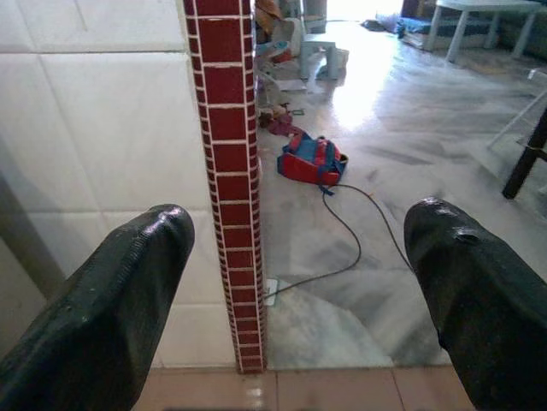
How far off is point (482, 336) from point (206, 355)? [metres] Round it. In the real scene, point (206, 355) and point (482, 336) are separated by 0.78 metres, point to point.
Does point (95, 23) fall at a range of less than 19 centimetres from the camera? no
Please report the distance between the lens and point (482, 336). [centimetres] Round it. The depth of point (482, 336) is 7 centimetres.
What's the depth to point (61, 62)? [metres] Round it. Along the camera's viewing axis, point (61, 62) is 0.37 metres out.
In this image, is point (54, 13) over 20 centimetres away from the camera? yes
